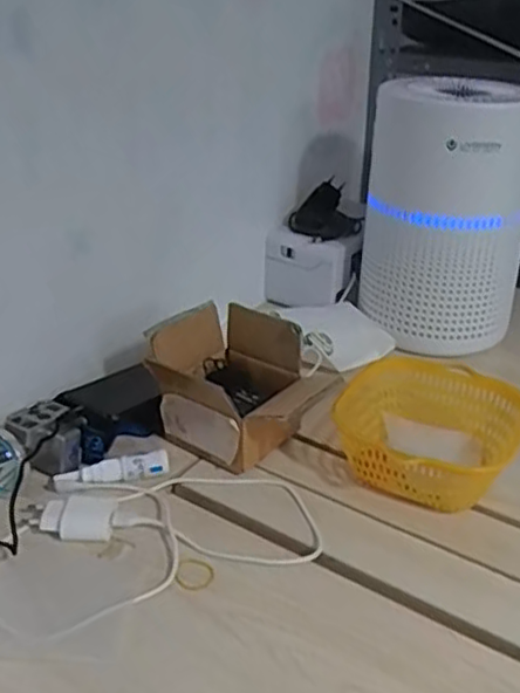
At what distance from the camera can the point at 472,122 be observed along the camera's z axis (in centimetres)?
79.9

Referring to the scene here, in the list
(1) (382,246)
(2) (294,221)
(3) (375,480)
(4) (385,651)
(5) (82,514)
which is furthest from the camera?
(2) (294,221)

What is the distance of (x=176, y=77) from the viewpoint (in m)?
0.826

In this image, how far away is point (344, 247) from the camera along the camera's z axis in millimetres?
962

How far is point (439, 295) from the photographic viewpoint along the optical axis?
91.4cm

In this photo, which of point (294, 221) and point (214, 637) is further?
point (294, 221)

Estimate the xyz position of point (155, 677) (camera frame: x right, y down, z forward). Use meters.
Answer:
(-0.069, 0.216, 0.488)

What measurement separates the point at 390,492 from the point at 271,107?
0.553 m

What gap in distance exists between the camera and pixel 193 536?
1.979ft

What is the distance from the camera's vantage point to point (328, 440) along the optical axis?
2.452 ft

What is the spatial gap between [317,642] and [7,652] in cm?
21.1

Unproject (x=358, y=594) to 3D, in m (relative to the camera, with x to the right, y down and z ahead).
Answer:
(0.075, 0.188, 0.563)

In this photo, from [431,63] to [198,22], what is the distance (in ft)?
1.626

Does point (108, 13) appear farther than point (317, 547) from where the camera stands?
Yes

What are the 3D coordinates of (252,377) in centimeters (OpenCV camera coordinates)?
(-0.8, 3.1, 74.8)

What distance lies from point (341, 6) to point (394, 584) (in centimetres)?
84.6

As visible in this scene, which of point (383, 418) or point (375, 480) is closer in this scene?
point (375, 480)

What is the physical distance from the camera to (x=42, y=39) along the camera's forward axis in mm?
639

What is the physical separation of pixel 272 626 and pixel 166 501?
6.02 inches

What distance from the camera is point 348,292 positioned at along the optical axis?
0.976 meters

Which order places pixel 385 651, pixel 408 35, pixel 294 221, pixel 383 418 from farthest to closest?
1. pixel 408 35
2. pixel 294 221
3. pixel 383 418
4. pixel 385 651

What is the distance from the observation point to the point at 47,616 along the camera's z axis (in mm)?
524

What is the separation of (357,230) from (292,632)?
1.958ft
